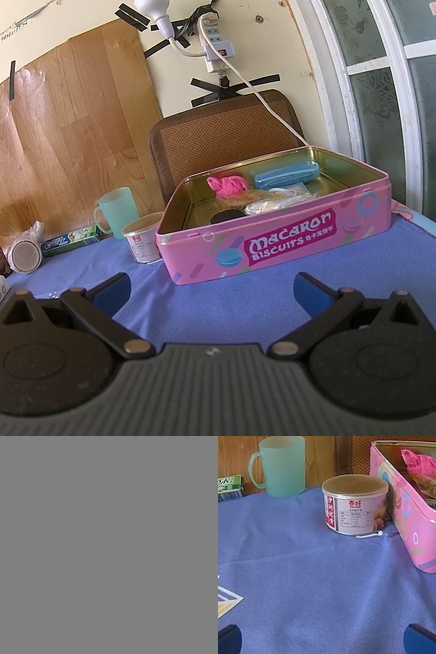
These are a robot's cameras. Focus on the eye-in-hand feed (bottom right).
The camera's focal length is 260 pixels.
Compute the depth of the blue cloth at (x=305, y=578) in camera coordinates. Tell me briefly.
Depth: 256 mm.

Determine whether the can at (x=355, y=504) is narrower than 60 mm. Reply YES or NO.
NO

